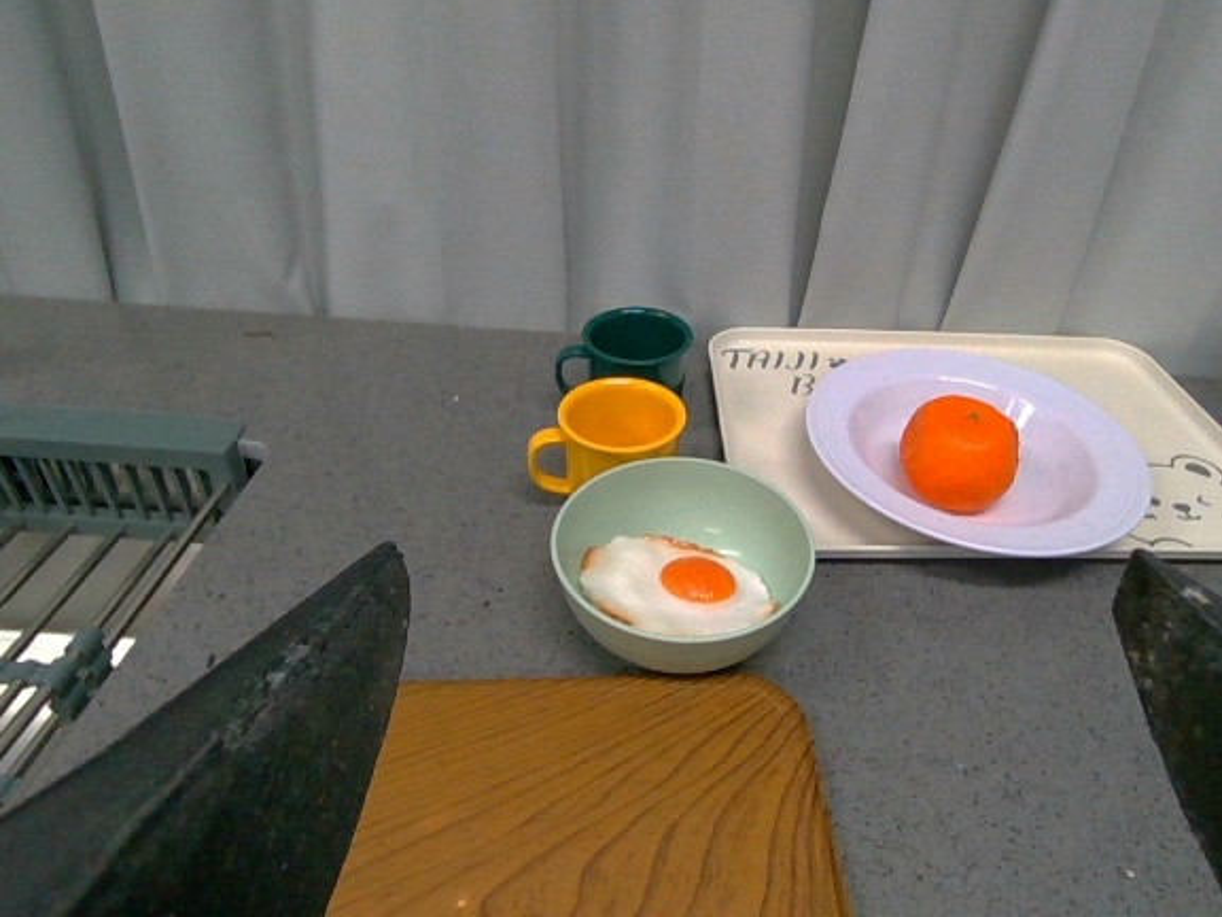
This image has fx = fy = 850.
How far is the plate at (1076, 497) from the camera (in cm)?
53.9
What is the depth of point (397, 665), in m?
0.096
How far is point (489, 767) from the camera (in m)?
0.363
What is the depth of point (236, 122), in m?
0.637
